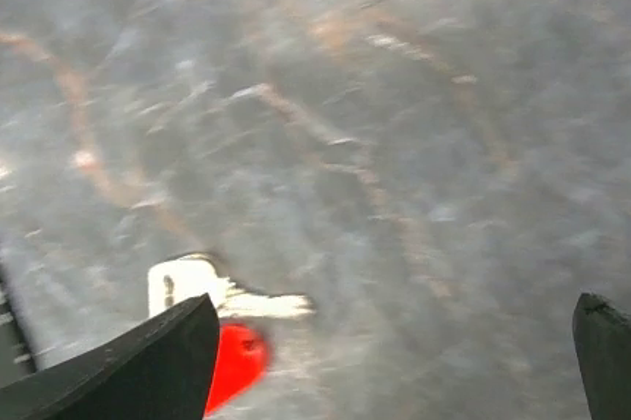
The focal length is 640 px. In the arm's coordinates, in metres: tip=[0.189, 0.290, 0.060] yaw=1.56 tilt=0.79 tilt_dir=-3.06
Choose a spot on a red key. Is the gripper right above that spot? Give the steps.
Red key: pixel (242, 359)
Where the gripper would land: (412, 273)
Offset right in the picture ≈ -0.057 m
Offset up in the picture ≈ -0.030 m
Picture right, in the arm's axes = (cos(yaw), sin(yaw)) = (cos(1.56), sin(1.56)) = (0.011, 1.000)
Picture up, in the arm's axes = (-sin(yaw), cos(yaw)) = (-1.000, 0.011)
Move = offset right × picture right + offset up × picture up = -0.057 × (0.011, 1.000) + (-0.030) × (-1.000, 0.011) = (0.029, -0.057) m
Target = tip + move = (0.189, 0.290) + (0.029, -0.057) = (0.218, 0.233) m
Length of the move = √(0.029² + (-0.057)²) = 0.064 m
Lined up (within 0.02 m)? 0.064 ≥ 0.02, so no
